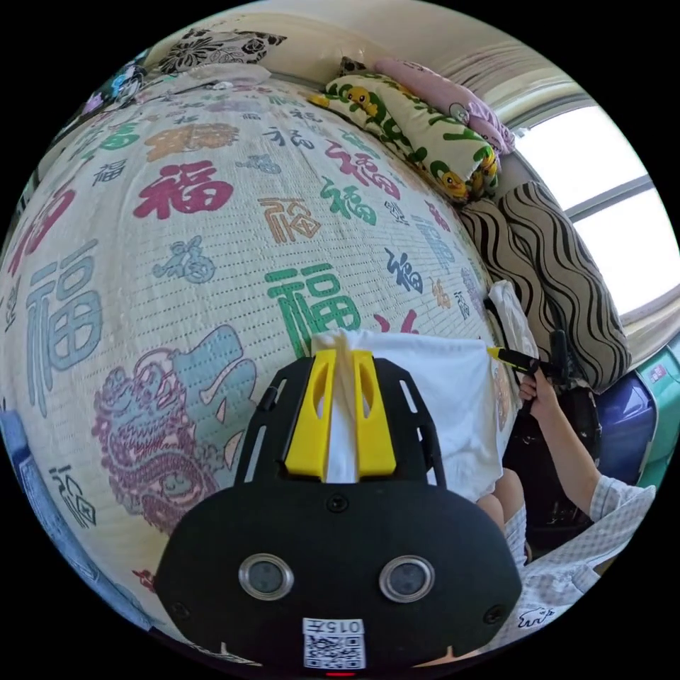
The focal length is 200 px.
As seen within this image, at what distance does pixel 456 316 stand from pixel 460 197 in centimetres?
79.0

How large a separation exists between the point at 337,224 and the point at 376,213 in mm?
109

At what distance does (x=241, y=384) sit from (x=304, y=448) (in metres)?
0.105

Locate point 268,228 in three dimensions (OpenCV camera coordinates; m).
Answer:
(-0.083, -0.133, 0.191)

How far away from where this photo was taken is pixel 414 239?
34.9 cm

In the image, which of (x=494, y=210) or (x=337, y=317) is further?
(x=494, y=210)

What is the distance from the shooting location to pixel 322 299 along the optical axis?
0.204 m

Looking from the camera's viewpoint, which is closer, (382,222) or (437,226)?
(382,222)

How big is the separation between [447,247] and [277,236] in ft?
1.517

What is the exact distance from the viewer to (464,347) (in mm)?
322

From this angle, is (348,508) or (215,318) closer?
(348,508)

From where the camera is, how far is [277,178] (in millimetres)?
213

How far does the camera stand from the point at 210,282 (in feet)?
0.488

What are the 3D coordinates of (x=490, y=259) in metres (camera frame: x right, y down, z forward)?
(0.655, -0.389, 0.689)

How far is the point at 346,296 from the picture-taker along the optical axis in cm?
22.1

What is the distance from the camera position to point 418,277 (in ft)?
1.013

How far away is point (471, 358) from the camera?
0.332 metres

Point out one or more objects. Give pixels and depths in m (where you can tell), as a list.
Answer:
- white shirt [439, 397]
- bed [212, 283]: 0.150 m
- bright window [609, 205]
